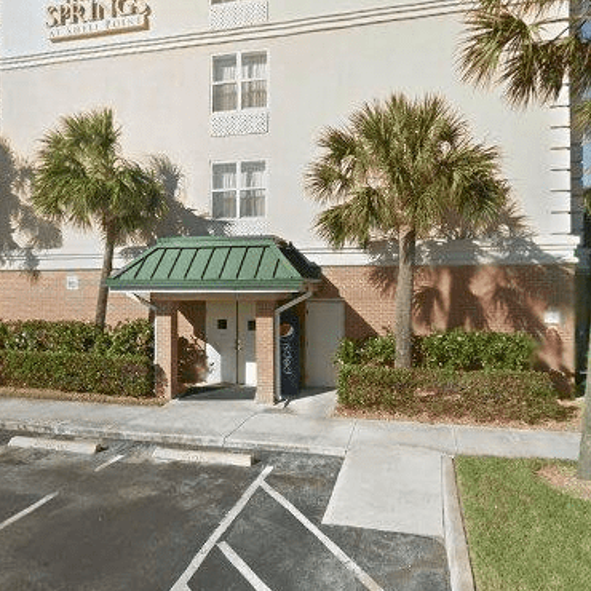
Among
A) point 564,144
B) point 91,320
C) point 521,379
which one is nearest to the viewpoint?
point 521,379

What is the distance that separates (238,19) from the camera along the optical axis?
50.9 ft

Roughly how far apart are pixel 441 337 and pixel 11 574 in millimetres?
10126

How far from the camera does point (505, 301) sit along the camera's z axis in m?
13.7

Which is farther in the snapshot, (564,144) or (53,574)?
(564,144)

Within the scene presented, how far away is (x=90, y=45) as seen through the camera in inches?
655

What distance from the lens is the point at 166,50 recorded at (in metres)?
16.0

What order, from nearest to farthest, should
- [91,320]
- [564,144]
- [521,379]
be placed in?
[521,379] < [564,144] < [91,320]

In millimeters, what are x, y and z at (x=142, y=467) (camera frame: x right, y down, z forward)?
(-2676, 2995, 8626)

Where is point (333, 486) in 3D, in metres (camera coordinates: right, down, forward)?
(0.59, 3.03, 7.92)

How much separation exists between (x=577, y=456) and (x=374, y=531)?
16.0ft

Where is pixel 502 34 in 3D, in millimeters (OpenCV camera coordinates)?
(3249, -4120, 7847)

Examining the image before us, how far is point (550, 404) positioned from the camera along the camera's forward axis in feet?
36.3

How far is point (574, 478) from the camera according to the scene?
313 inches

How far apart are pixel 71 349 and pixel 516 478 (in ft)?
38.4

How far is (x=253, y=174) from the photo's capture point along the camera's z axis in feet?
50.9

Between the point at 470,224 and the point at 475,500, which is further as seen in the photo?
the point at 470,224

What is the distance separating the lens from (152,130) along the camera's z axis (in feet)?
52.7

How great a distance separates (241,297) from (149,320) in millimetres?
2790

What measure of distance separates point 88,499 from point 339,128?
11832 millimetres

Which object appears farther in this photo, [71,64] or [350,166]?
[71,64]

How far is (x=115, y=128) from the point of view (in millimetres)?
16228

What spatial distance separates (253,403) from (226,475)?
4.41 meters
